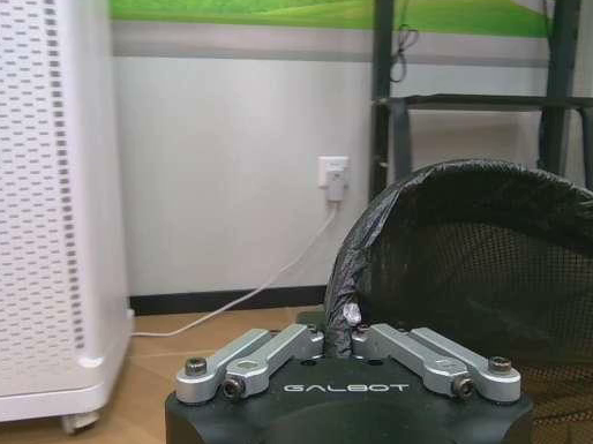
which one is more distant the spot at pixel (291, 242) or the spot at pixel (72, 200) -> The spot at pixel (291, 242).
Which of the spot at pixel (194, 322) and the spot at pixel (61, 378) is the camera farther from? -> The spot at pixel (194, 322).
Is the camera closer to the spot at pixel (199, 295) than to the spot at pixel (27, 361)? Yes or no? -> No.
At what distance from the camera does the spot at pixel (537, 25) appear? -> 129 centimeters.
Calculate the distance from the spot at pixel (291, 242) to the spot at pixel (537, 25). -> 95 centimeters.
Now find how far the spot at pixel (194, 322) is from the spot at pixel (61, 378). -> 50 centimeters.
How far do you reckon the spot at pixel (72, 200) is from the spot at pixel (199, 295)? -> 64 centimeters.
